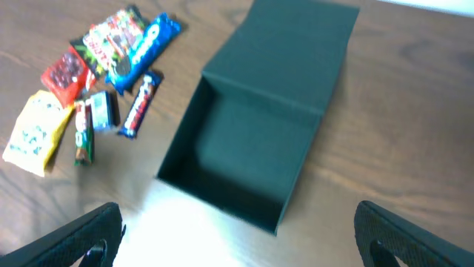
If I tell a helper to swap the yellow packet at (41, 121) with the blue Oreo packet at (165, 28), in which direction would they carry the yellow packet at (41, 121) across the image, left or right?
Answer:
right
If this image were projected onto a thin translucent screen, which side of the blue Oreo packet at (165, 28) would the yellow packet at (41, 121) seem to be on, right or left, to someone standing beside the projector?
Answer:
left
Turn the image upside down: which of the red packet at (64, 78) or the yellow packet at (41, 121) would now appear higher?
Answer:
the yellow packet
